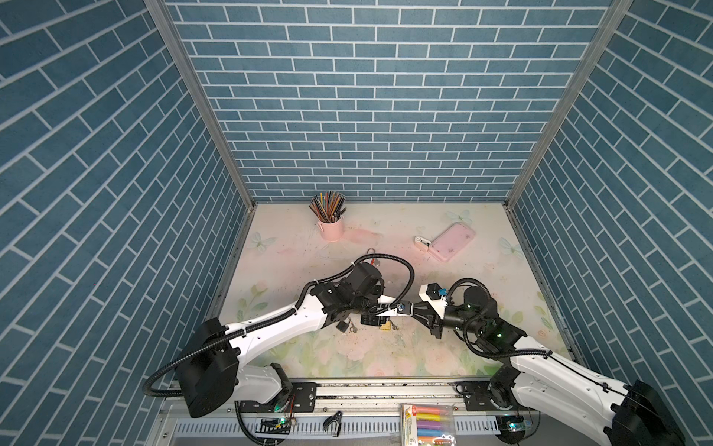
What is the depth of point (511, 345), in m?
0.584
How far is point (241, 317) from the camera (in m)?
0.902
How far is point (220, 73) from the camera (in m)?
0.849
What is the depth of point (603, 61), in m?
0.790
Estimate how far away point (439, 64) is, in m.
0.829
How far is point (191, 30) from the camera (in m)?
0.764
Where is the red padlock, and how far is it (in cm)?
(374, 261), 103.8 cm
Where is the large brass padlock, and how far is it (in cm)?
(388, 325), 88.5 cm
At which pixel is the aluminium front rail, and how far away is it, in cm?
(328, 398), 76.4 cm
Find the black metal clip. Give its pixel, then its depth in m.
(336, 417), 0.710 m
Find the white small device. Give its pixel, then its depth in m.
(417, 239), 1.080 m
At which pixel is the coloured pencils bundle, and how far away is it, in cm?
(329, 206), 105.4 cm
